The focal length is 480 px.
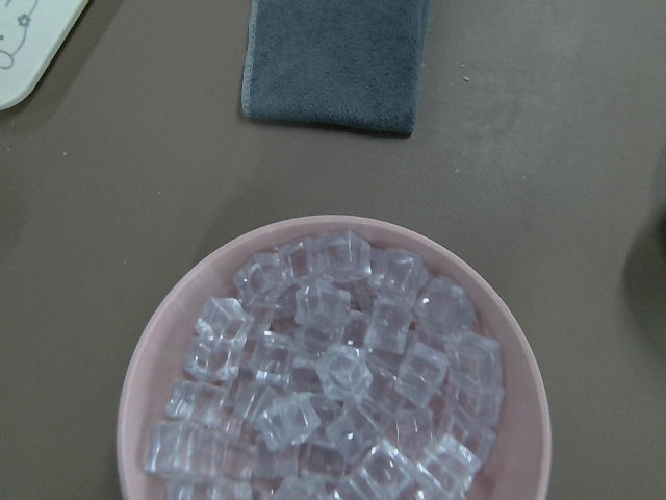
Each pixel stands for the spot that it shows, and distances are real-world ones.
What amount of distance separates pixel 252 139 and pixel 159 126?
6.8 cm

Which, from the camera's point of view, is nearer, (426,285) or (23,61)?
(426,285)

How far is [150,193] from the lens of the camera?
0.341 meters

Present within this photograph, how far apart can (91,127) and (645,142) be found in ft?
1.296

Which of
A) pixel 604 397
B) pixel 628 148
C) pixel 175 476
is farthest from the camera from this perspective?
pixel 628 148

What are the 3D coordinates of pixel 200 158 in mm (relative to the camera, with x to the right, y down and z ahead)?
(-95, -64, 343)

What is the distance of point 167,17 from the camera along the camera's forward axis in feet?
1.173

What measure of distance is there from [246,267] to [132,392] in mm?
82

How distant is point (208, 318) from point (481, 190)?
201 mm

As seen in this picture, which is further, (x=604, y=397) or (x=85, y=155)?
(x=85, y=155)

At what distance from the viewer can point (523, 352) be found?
0.766ft

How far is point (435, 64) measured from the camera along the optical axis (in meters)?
0.348

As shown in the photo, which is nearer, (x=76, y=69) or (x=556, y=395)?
(x=556, y=395)

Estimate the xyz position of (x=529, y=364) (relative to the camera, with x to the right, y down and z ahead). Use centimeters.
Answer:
(9.4, 5.6, 23.3)

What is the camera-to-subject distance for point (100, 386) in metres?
0.324

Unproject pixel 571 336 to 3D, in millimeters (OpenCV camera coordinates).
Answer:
(159, 59, 321)

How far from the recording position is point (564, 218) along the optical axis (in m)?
0.332

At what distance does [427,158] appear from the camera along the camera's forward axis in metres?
0.339

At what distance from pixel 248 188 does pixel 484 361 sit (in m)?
0.194

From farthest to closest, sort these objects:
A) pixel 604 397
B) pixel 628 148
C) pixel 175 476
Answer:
pixel 628 148 → pixel 604 397 → pixel 175 476

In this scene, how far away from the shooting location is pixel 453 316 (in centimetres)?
25.5

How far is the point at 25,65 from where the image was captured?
0.353 meters

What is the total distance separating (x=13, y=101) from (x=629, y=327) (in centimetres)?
45.5
